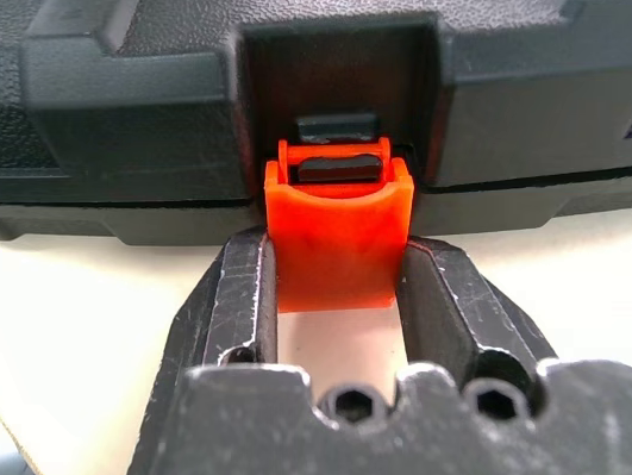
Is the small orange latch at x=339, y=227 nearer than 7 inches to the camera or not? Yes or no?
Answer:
yes
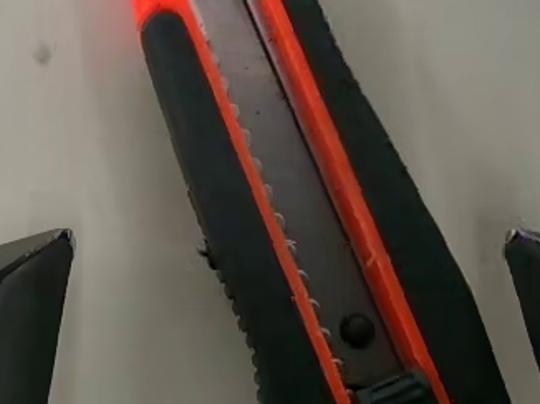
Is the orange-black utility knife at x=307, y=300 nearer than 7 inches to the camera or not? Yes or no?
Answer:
yes
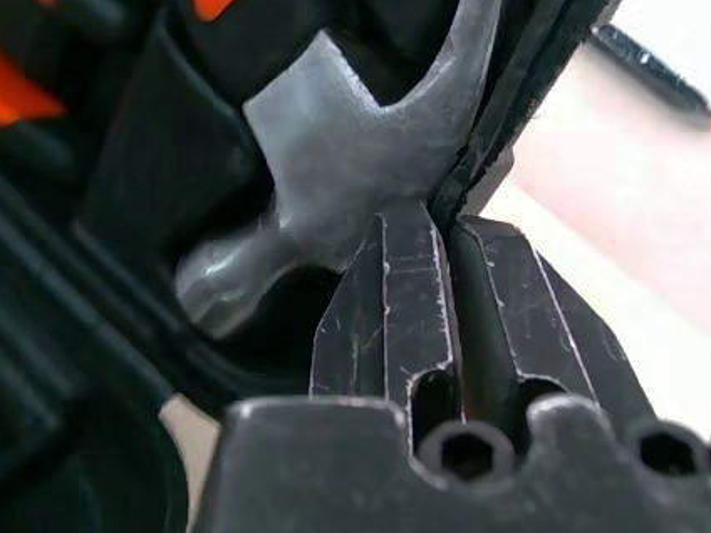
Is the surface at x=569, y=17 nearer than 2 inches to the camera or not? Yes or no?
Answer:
no
